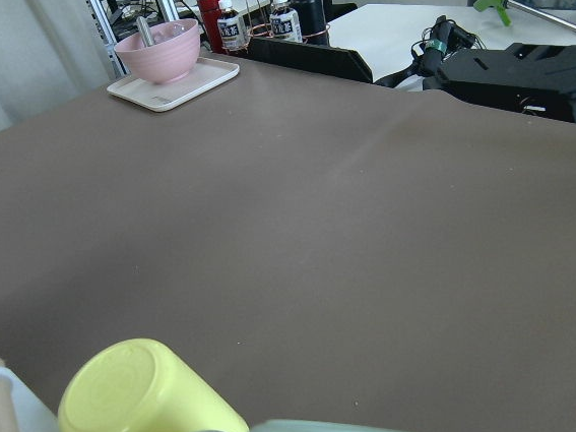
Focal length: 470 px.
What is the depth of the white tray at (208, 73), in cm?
104.4
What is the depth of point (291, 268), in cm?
48.8
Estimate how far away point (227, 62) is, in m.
1.056
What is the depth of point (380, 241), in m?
0.489
